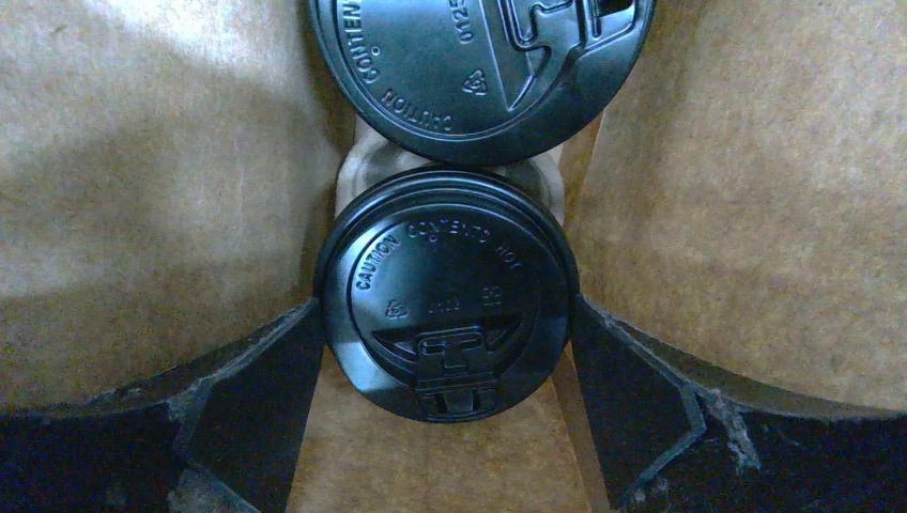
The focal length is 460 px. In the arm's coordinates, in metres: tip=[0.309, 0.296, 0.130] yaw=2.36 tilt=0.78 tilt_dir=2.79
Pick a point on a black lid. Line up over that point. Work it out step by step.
Black lid: pixel (477, 79)
Going straight down, the gripper lands at: (446, 309)
Gap right in the image: about 0.012 m
Gap up in the image: about 0.069 m
Image right, in the arm's axes = (cos(yaw), sin(yaw)) = (cos(2.36), sin(2.36)) = (-0.710, 0.704)
Image up, in the arm's axes = (-sin(yaw), cos(yaw)) = (-0.704, -0.710)
Move = gap right * image right + gap up * image up = 0.012 * (-0.710, 0.704) + 0.069 * (-0.704, -0.710) = (-0.057, -0.041) m
Target = tip + move = (0.309, 0.296) + (-0.057, -0.041) = (0.252, 0.255) m
Distance to move = sqrt((-0.057)^2 + (-0.041)^2) = 0.070 m
Lined up before the move (within 0.02 m)? 0.070 >= 0.02, so no
